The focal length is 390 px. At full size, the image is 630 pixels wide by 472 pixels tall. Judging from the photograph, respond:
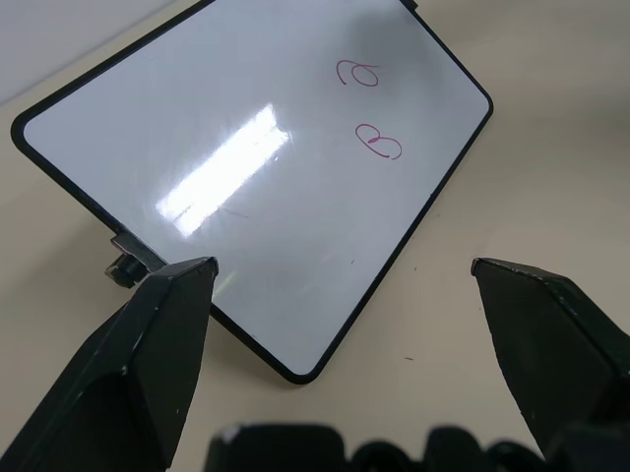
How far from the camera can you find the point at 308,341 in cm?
18.5

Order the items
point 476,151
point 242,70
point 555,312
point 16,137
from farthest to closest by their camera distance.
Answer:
1. point 476,151
2. point 242,70
3. point 16,137
4. point 555,312

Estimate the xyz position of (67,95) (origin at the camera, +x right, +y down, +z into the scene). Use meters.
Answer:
(-0.108, -0.064, 0.168)

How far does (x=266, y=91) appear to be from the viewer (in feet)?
0.718

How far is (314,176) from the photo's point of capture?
218mm

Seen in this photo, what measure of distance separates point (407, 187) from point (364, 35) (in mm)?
112

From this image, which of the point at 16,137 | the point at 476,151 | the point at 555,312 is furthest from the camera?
the point at 476,151

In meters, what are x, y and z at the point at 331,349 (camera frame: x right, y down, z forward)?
(0.009, 0.054, 0.191)

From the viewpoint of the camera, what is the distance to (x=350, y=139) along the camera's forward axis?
0.238 metres

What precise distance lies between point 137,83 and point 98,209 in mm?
66

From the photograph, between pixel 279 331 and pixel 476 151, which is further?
pixel 476 151

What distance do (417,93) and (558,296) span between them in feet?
0.778

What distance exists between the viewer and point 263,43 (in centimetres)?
22.8

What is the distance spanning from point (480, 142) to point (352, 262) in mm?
169

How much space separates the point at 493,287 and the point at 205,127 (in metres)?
0.157

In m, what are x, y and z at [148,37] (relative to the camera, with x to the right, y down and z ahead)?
(-0.083, -0.103, 0.193)

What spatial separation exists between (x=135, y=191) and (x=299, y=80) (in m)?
0.121

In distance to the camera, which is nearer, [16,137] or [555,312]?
[555,312]

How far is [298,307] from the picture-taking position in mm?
189

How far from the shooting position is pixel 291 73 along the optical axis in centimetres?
23.1

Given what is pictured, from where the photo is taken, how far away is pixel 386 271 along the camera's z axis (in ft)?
0.733

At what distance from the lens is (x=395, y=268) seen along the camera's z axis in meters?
0.237

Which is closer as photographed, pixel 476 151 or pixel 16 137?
pixel 16 137
